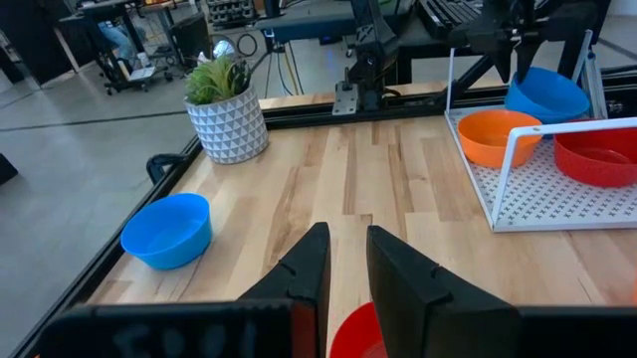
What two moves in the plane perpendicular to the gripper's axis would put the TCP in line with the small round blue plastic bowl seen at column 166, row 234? 24.0 cm left, 17.9 cm down
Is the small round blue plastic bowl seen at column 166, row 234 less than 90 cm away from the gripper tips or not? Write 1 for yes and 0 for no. 1
